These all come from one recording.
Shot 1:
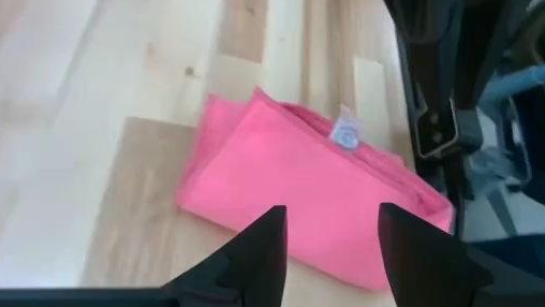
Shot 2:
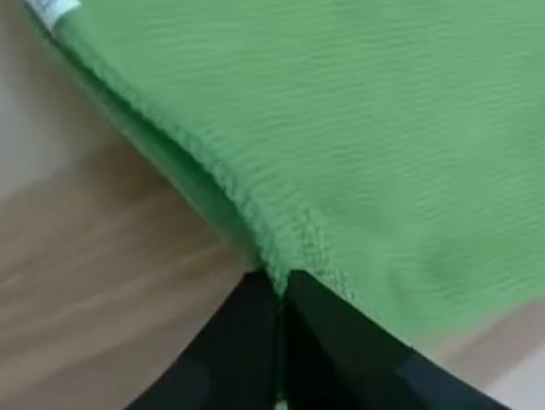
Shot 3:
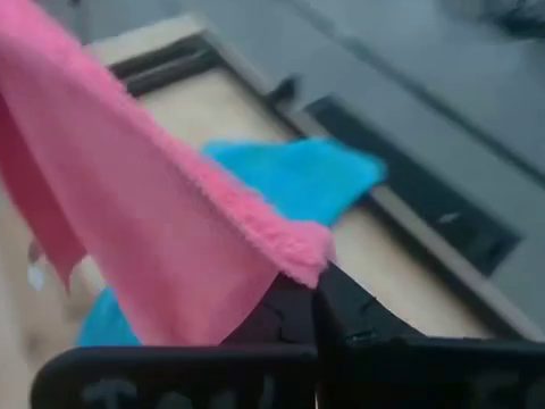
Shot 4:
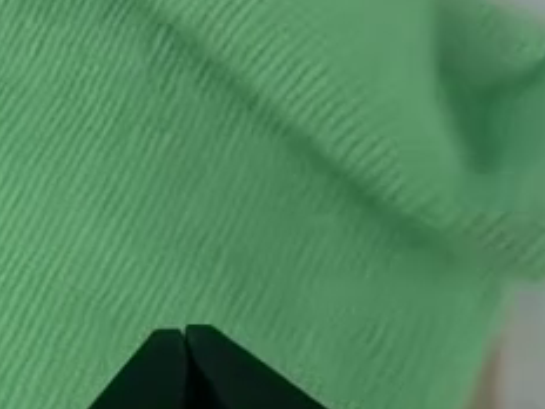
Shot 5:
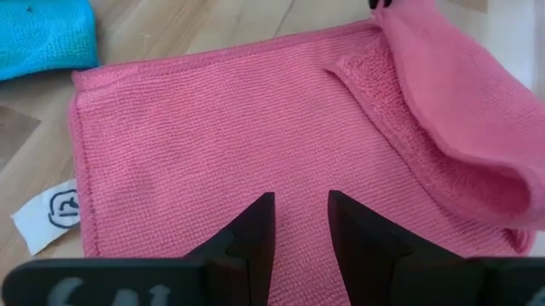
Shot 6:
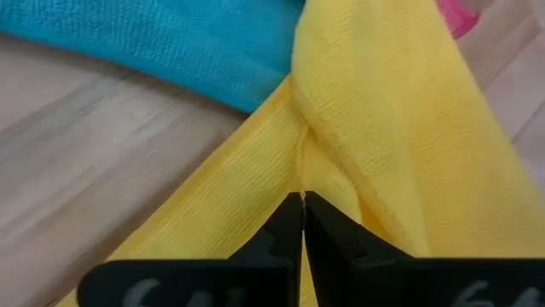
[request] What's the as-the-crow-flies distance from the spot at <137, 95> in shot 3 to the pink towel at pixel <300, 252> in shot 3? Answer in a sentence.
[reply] In the real scene, the spot at <137, 95> in shot 3 and the pink towel at pixel <300, 252> in shot 3 are separated by 55.2 cm, point to point.
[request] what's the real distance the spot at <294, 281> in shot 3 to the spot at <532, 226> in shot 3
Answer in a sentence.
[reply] The segment joining the spot at <294, 281> in shot 3 and the spot at <532, 226> in shot 3 has a length of 177.0 cm.
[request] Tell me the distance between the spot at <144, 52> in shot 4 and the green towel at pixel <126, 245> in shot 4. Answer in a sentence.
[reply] The actual distance between the spot at <144, 52> in shot 4 and the green towel at pixel <126, 245> in shot 4 is close to 4.3 cm.
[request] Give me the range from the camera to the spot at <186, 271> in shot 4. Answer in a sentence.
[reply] The camera is separated from the spot at <186, 271> in shot 4 by 14.9 cm.
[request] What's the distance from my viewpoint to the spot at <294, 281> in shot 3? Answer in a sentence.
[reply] Along the camera's viewing axis, the spot at <294, 281> in shot 3 is 8.6 cm out.
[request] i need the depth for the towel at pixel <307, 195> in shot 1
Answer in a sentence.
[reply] The camera depth at the towel at pixel <307, 195> in shot 1 is 22.0 cm.
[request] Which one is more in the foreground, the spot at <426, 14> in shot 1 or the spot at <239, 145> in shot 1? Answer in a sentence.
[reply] Looking at the spot at <426, 14> in shot 1 and the spot at <239, 145> in shot 1, the camera sits closer to the spot at <426, 14> in shot 1.
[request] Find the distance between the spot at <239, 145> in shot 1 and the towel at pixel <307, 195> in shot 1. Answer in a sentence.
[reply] Measured point to point, the spot at <239, 145> in shot 1 and the towel at pixel <307, 195> in shot 1 are 5.2 cm apart.
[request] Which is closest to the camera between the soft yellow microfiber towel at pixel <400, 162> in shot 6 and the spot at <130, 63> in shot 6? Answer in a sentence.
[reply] Between the soft yellow microfiber towel at pixel <400, 162> in shot 6 and the spot at <130, 63> in shot 6, the one that comes first in depth is the spot at <130, 63> in shot 6.
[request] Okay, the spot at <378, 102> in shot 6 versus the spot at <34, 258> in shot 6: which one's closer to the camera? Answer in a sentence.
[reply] Of the two, the spot at <378, 102> in shot 6 and the spot at <34, 258> in shot 6, the one nearest the camera is the spot at <34, 258> in shot 6.
